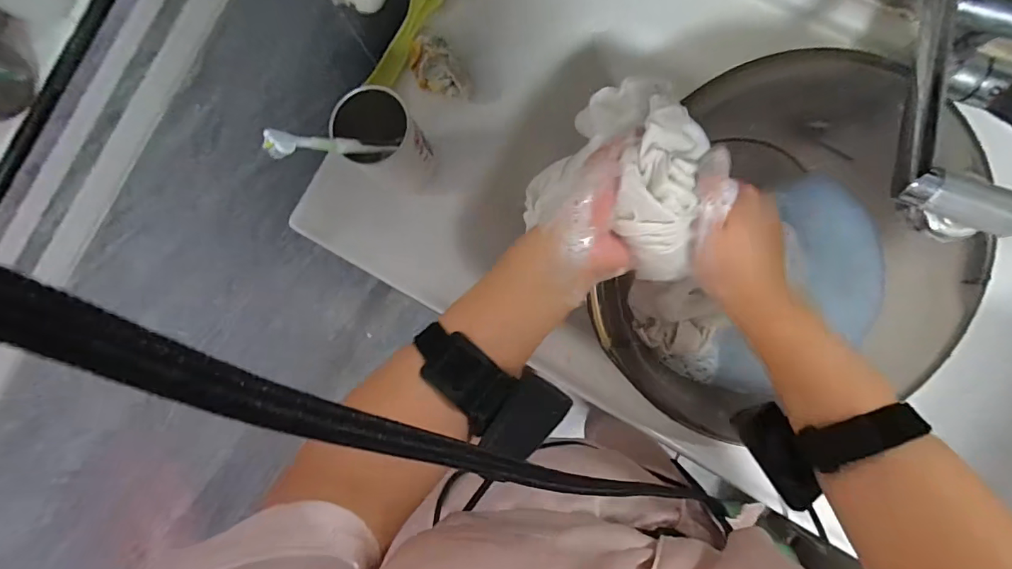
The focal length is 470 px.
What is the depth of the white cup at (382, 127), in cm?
49.4
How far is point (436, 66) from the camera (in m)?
0.52
